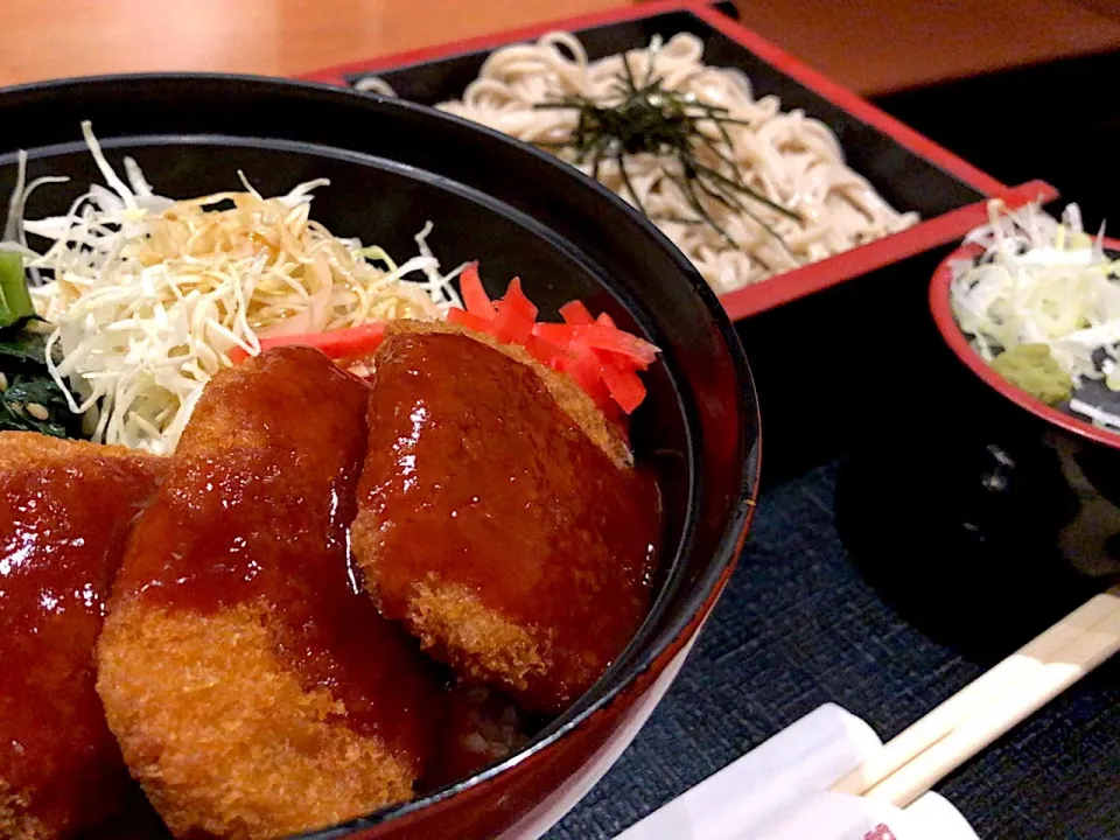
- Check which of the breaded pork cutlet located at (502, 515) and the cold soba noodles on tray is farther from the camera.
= cold soba noodles on tray
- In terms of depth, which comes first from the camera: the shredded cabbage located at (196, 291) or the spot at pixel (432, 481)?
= spot at pixel (432, 481)
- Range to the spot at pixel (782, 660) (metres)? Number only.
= 0.338
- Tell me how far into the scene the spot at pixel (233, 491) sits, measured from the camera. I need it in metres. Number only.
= 0.226
